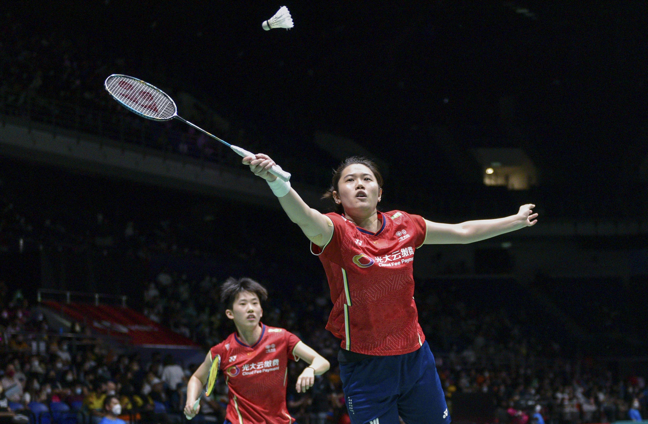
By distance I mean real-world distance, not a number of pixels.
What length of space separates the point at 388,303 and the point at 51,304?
15.8 metres

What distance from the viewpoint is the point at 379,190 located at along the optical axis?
3.99m

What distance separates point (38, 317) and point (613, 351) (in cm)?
1971

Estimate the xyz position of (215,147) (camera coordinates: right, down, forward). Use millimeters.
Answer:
(-3577, -2122, 24047)

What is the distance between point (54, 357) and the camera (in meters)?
13.2

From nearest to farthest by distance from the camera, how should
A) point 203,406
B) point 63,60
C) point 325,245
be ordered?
point 325,245 < point 203,406 < point 63,60

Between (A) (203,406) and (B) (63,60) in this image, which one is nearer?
(A) (203,406)

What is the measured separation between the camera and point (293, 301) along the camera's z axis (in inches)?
966

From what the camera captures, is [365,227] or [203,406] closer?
[365,227]

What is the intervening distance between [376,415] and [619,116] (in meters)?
24.9

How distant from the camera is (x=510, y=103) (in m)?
27.2

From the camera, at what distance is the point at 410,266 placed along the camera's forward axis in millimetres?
3855

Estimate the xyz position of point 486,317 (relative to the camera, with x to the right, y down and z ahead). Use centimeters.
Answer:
(592, 385, 2641)

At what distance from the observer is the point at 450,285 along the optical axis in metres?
28.7

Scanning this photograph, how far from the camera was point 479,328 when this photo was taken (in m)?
25.7

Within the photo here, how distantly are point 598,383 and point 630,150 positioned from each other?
31.9 feet

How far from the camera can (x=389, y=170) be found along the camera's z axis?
94.4ft

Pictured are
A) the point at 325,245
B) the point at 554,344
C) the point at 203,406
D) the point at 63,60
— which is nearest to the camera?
the point at 325,245

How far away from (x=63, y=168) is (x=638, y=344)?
67.2ft

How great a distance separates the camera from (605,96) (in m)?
25.3

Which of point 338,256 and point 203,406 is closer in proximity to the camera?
point 338,256

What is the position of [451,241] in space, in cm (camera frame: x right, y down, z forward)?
(73, 17, 417)

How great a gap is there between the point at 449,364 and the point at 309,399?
332 inches
